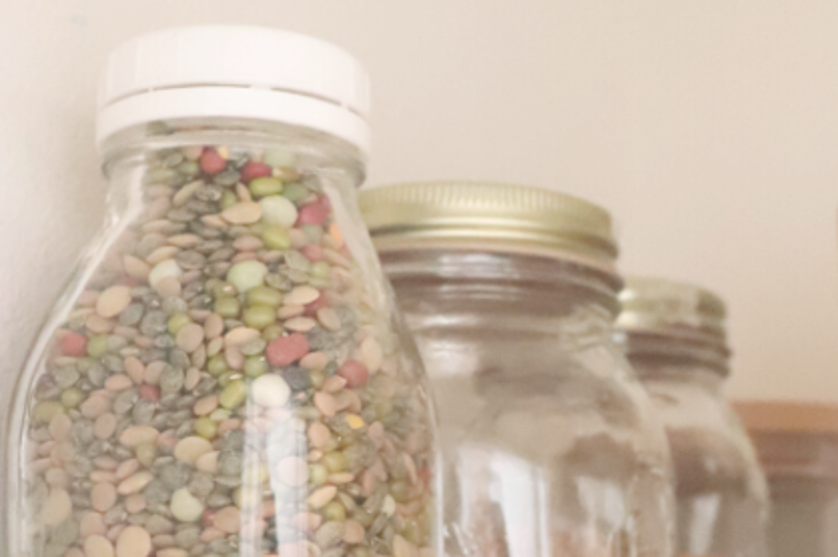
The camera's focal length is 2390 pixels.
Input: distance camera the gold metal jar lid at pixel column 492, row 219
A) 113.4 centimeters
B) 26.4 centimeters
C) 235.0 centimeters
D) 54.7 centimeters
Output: D) 54.7 centimeters
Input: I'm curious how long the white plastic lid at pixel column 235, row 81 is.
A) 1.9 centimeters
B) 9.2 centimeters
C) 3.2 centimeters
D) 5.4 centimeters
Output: D) 5.4 centimeters
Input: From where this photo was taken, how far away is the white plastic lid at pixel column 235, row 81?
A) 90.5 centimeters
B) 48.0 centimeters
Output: B) 48.0 centimeters
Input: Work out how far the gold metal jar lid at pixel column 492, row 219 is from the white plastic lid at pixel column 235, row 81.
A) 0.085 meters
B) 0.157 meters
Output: A) 0.085 meters
